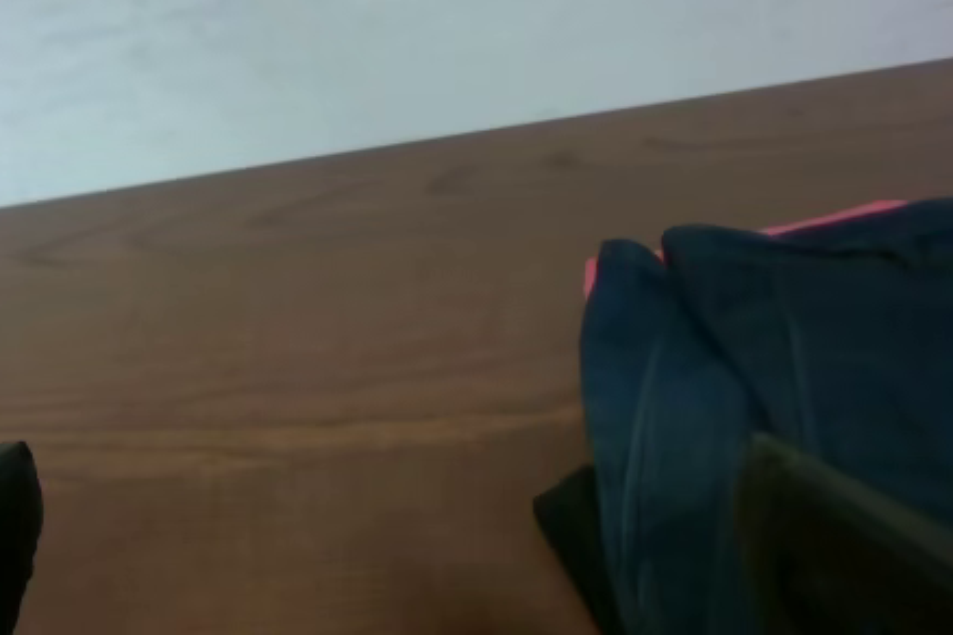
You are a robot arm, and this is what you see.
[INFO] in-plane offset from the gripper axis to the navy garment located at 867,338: right by 20.2 centimeters; down by 8.6 centimeters
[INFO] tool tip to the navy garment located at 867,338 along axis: 17.7 centimeters
